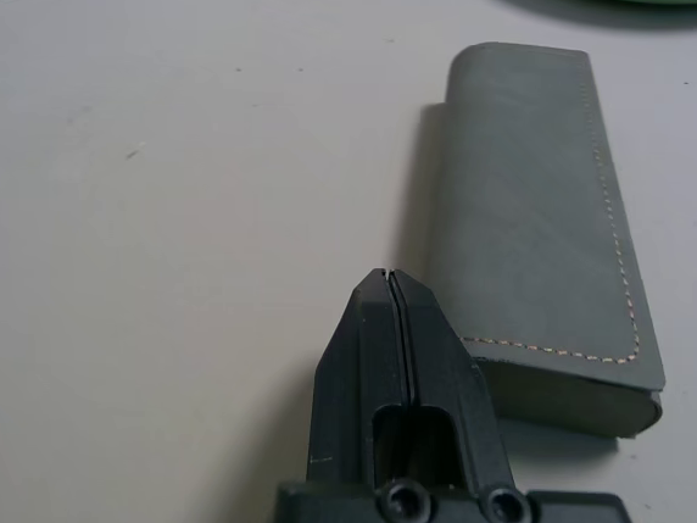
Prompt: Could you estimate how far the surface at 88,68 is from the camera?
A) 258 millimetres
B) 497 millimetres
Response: A)

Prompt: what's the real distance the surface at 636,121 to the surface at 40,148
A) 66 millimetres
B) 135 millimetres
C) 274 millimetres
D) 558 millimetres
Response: C)

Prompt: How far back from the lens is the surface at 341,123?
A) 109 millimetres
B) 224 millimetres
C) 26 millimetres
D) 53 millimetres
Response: B)

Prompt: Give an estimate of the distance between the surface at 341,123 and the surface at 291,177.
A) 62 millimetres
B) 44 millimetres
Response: B)

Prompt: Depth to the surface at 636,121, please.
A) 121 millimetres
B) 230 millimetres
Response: B)

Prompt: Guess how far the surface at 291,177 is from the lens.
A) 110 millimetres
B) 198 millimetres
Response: B)

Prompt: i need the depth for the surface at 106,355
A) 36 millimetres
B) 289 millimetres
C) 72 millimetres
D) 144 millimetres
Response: D)

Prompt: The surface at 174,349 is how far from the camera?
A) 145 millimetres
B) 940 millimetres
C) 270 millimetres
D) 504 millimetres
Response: A)

